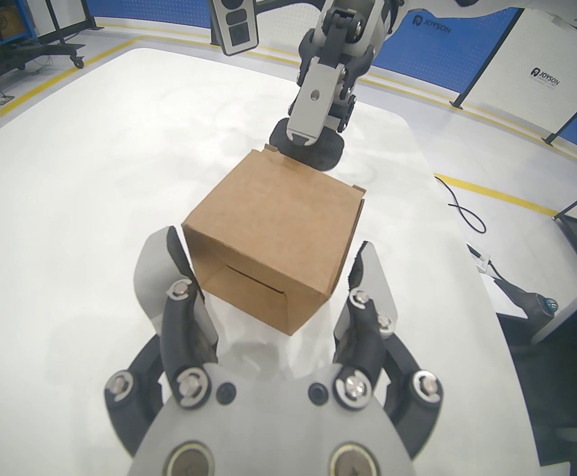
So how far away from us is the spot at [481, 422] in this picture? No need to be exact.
142 mm.
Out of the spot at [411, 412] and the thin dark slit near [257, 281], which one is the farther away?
The thin dark slit near [257, 281].
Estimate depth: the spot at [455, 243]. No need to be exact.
252 mm.
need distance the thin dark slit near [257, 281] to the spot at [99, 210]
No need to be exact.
175 mm.
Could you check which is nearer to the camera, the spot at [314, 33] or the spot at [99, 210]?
The spot at [314, 33].
